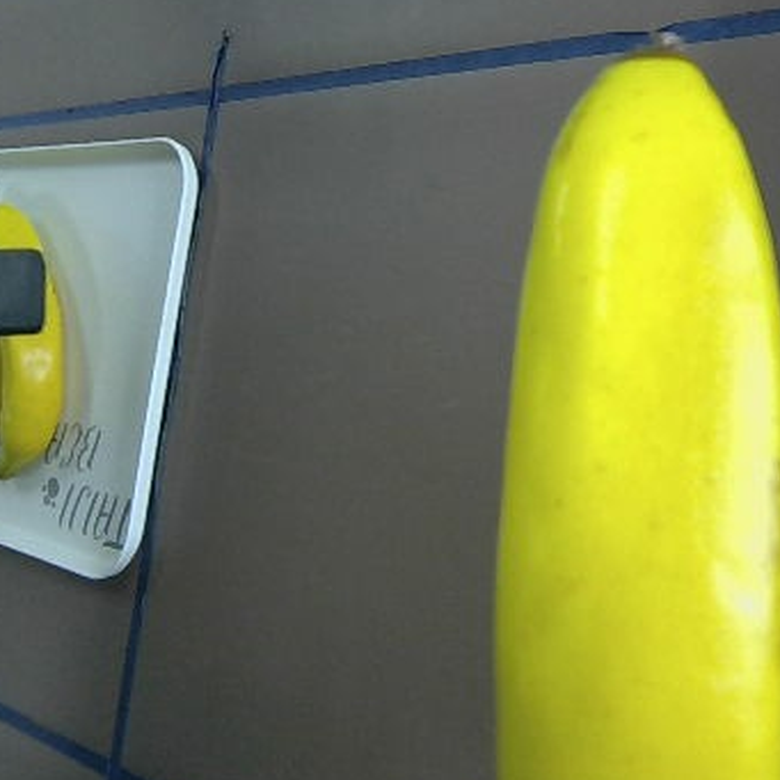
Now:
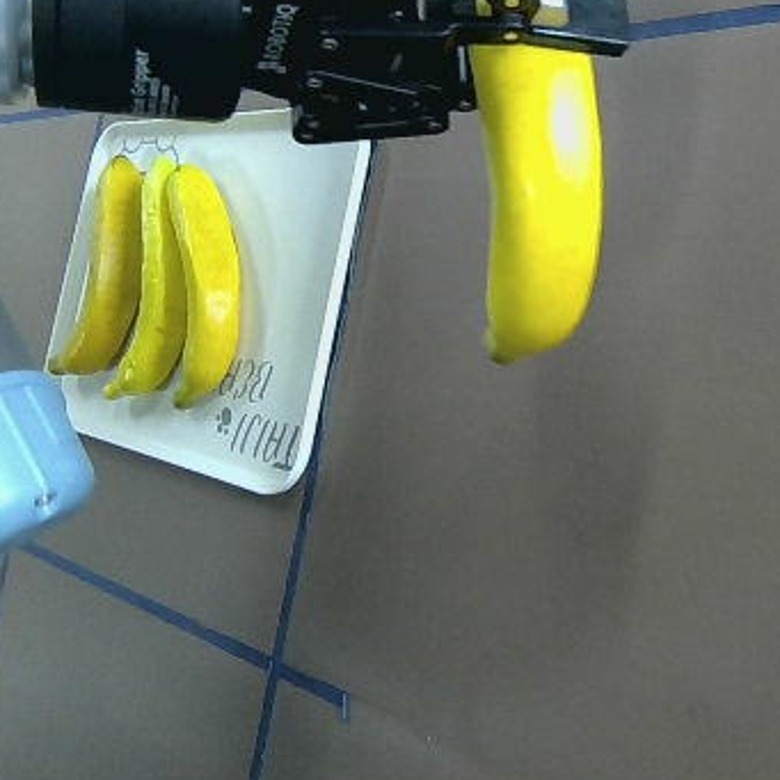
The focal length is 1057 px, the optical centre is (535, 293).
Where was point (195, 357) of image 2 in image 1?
[12, 423]
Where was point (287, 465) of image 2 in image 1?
[118, 543]
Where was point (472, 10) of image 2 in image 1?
moved
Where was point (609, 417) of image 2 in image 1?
[461, 494]
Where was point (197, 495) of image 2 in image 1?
[25, 577]
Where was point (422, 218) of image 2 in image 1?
[255, 267]
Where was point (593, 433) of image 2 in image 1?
[445, 512]
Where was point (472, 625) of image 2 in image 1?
[322, 727]
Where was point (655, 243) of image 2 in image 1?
[504, 299]
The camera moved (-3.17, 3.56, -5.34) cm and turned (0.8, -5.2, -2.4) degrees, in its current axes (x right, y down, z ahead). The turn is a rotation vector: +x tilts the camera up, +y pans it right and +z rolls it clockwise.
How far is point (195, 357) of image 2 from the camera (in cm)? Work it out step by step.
Match in image 1: (12, 423)
Lens distortion: small
Without the rotation = (12, 423) rotated by (-0.8, 5.2, 2.4) degrees = (121, 413)
Disparity in x = 121 - 195 = -74 px
Pixels from centre = 121 - 535 = -414 px
Depth = (focal length · move right - pixels from centre · move ahead) / disparity = (1057 · (-3.17) - (-414) · (-5.34)) / (-74) = (-3350.69 - 2210.76) / (-74) = -5561.45 / (-74) = 75.2 cm
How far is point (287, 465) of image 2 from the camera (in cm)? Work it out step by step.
Match in image 1: (118, 543)
Lens distortion: small
Without the rotation = (118, 543) rotated by (-0.8, 5.2, 2.4) degrees = (214, 535)
Disparity in x = 214 - 287 = -73 px
Pixels from centre = 214 - 535 = -321 px
Depth = (focal length · move right - pixels from centre · move ahead) / disparity = (1057 · (-3.17) - (-321) · (-5.34)) / (-73) = (-3350.69 - 1714.14) / (-73) = -5064.83 / (-73) = 69.4 cm
